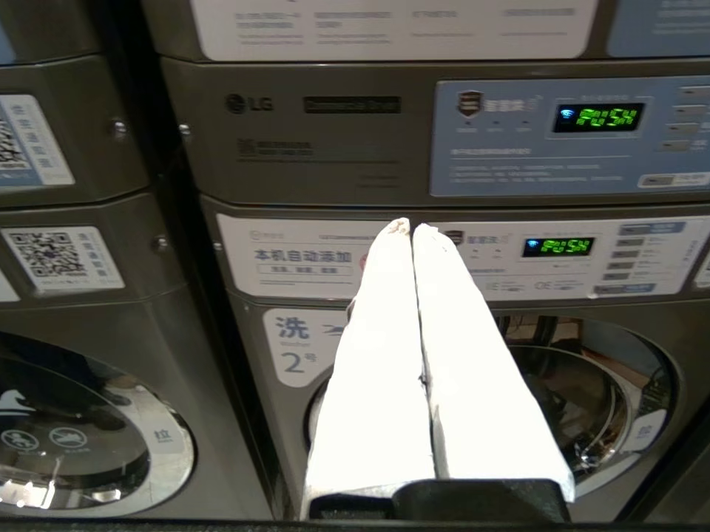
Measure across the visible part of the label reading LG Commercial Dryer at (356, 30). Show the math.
True size ≈ 28.7 cm
Edge pixels: (197, 30), (589, 30)
Size in pixels = 589 - 197 = 392 px
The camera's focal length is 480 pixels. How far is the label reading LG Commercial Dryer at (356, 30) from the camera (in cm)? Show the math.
Distance from the camera = focal length × true size / size in pixels = 480 × 28.7 / 392 = 35.1 cm
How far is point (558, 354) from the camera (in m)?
0.613
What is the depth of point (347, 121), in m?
0.398
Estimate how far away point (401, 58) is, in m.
0.364
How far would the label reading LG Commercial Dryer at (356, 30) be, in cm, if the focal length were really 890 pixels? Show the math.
Distance from the camera = focal length × true size / size in pixels = 890 × 28.7 / 392 = 65.2 cm
